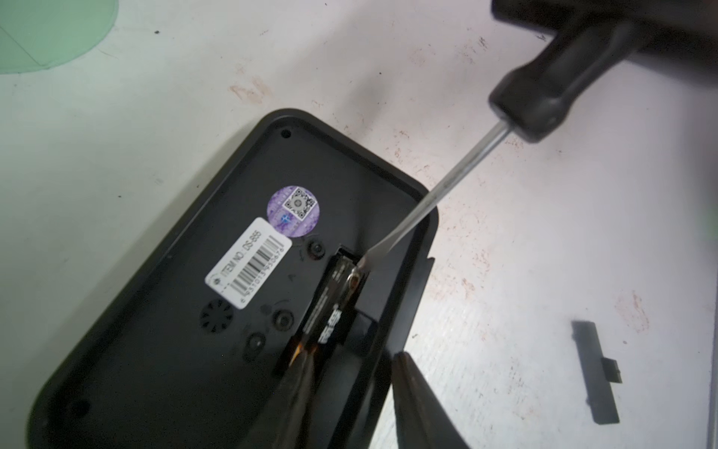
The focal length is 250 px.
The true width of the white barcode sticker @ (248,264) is 1.9 cm.
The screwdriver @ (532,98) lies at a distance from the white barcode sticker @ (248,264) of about 11.0 cm.
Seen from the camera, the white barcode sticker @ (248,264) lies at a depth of 10.4 cm.
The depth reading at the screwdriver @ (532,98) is 6.9 cm.
